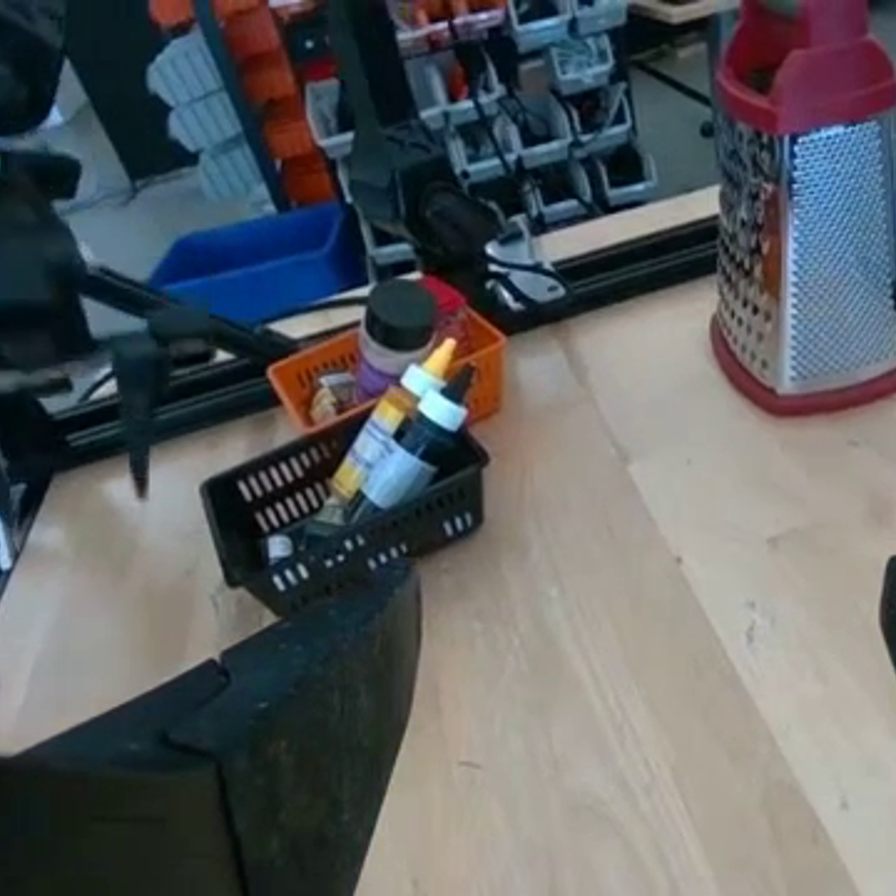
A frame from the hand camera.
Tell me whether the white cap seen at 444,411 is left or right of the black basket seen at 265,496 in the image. right
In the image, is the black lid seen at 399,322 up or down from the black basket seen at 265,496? up
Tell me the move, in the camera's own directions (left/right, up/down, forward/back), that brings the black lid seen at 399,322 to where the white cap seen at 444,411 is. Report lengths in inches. 1.4 inches right, then 2.4 inches down, then 1.8 inches back
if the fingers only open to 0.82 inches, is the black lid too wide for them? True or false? true
